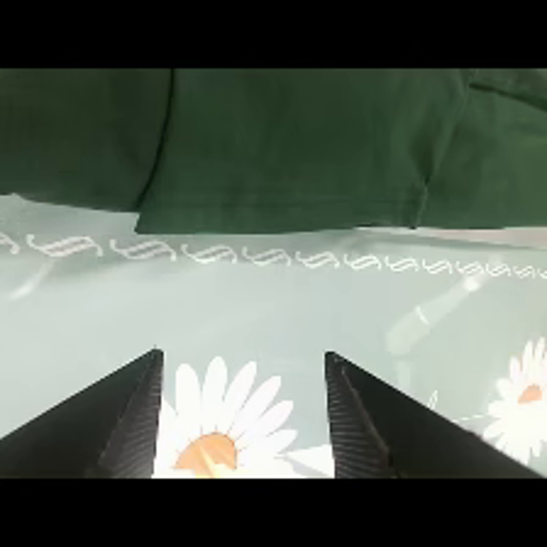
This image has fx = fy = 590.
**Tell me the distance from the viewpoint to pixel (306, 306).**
32.7 cm

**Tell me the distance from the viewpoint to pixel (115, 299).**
26.2 cm

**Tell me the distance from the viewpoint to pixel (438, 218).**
37.2 cm

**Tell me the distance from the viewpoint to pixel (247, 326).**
30.7 cm

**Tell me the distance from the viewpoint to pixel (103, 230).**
25.2 cm

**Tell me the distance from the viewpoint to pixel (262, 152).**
28.9 cm

